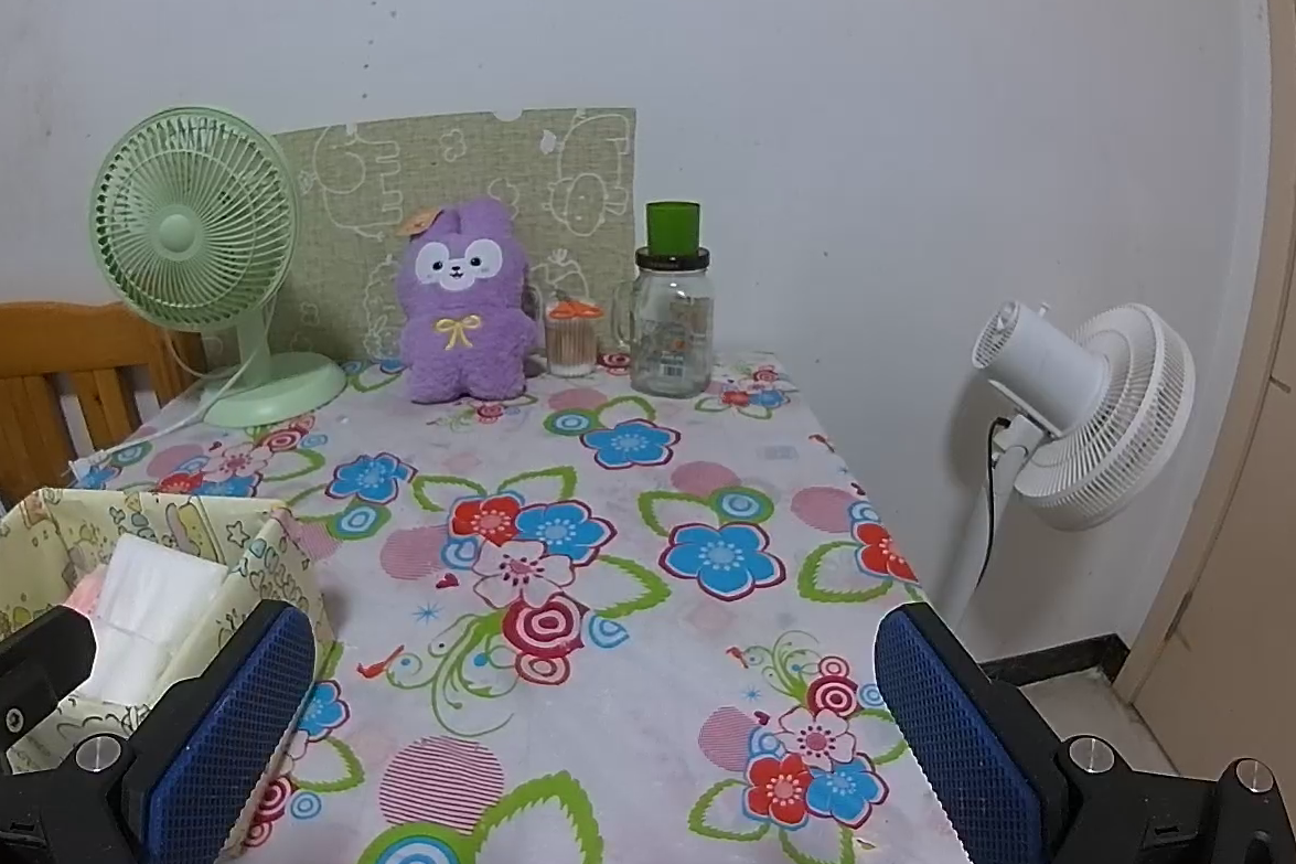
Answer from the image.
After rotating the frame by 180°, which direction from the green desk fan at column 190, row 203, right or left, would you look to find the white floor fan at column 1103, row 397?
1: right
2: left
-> 2
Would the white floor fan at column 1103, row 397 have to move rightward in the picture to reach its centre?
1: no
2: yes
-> 1
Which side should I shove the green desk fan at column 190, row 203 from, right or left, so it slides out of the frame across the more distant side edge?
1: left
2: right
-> 1
